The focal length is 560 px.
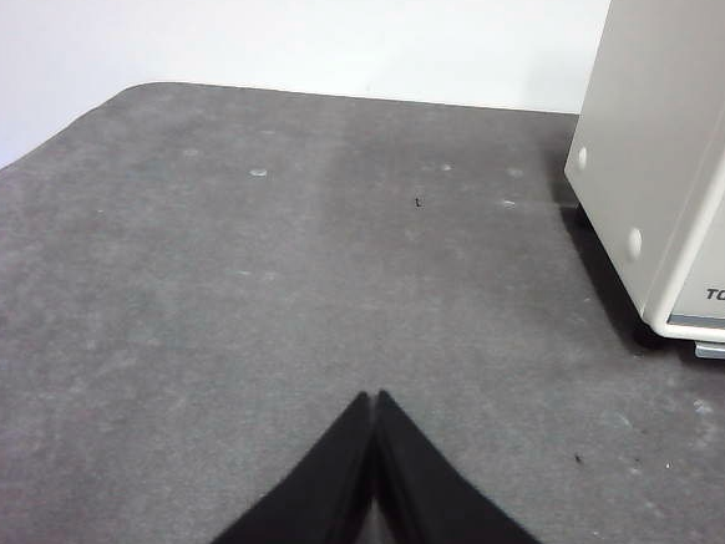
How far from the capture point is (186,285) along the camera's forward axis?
0.36 m

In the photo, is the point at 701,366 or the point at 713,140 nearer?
the point at 713,140

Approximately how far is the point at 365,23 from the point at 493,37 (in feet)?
0.50

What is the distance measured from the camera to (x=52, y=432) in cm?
26.2

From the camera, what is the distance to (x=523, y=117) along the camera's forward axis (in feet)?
2.25

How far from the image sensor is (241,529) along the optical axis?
0.07 metres

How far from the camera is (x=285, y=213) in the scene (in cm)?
45.0

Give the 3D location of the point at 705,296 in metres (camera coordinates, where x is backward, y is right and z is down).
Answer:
(-0.286, 0.175, 0.013)

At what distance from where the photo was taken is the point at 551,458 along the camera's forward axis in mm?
262

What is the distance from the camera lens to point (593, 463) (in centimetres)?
26.1

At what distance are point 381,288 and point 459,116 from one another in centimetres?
38.0

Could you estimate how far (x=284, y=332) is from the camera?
328 mm

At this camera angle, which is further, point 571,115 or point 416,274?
point 571,115

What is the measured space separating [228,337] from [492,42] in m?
0.52

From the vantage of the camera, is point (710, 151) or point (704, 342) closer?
point (710, 151)

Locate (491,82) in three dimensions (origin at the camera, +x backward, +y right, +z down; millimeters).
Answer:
(-697, 159, -234)

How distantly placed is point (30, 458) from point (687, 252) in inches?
12.44

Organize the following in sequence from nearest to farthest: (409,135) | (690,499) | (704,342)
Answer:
(690,499) → (704,342) → (409,135)

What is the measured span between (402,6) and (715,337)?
1.687ft

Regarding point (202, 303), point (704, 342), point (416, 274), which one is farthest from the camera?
point (416, 274)

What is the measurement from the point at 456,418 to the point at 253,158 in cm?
35.0

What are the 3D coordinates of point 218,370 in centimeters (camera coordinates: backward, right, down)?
(-30.0, -7.6, 5.2)

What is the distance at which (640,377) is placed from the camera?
0.31 m
